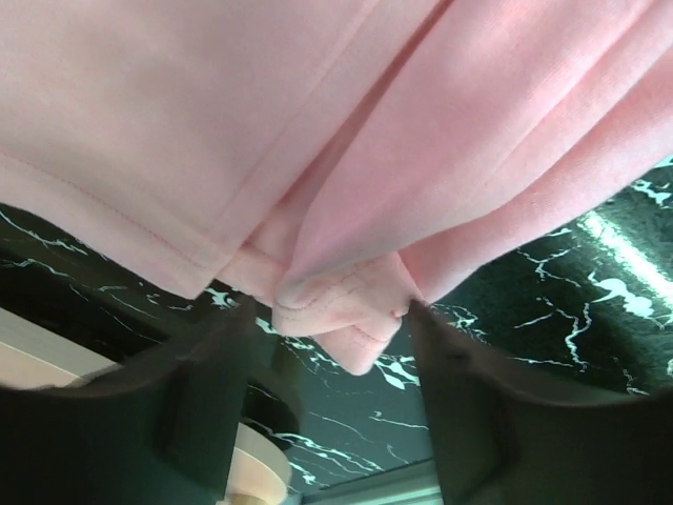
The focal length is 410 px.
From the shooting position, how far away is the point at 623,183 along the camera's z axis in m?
0.11

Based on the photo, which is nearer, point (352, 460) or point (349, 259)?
point (349, 259)

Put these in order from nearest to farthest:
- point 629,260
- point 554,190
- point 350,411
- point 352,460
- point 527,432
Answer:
point 527,432 → point 554,190 → point 629,260 → point 350,411 → point 352,460

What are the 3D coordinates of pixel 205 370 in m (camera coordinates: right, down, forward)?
(-0.031, 0.027, 0.096)

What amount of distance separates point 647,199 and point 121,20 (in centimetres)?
16.3

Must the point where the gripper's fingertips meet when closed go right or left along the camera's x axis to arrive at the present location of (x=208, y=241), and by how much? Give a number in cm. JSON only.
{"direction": "left", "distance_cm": 5.0}

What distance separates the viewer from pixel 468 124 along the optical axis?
0.10 m

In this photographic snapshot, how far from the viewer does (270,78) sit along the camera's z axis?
11.7 centimetres

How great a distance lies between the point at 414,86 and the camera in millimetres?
109

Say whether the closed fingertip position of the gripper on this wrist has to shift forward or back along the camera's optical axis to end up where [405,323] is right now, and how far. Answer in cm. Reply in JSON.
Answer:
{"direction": "forward", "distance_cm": 3.4}

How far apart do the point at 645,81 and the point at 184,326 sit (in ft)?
0.69

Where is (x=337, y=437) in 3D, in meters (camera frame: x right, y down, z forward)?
(-0.001, 0.124, 0.279)

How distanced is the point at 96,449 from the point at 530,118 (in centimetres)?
10.8

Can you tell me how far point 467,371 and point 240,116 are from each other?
3.85 inches

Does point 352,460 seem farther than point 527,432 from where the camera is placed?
Yes

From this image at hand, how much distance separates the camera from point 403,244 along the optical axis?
116 mm

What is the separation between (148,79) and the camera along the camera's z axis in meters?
0.12

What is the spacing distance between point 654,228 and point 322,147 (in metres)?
0.11

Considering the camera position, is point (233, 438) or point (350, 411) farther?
point (350, 411)

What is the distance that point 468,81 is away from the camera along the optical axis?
0.10 metres

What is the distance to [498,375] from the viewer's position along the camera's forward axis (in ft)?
0.26

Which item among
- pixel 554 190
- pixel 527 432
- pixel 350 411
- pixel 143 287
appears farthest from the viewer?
pixel 350 411

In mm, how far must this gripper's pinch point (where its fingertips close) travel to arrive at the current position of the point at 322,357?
73

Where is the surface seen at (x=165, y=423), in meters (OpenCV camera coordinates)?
(-0.032, 0.031, 0.074)

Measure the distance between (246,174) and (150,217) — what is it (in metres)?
0.05

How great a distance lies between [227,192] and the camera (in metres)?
0.15

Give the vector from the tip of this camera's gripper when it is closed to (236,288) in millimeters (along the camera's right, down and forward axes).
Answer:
(-44, -5, 34)
